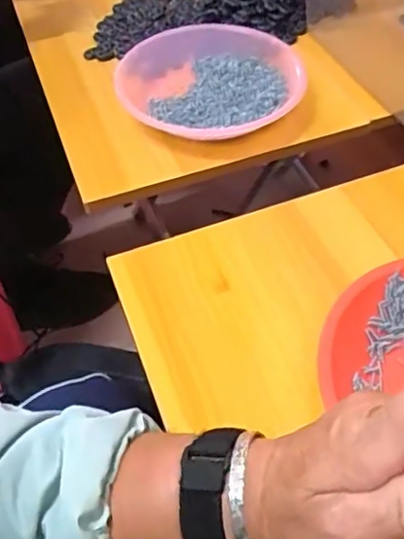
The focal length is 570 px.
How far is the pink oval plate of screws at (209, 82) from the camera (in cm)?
60.6
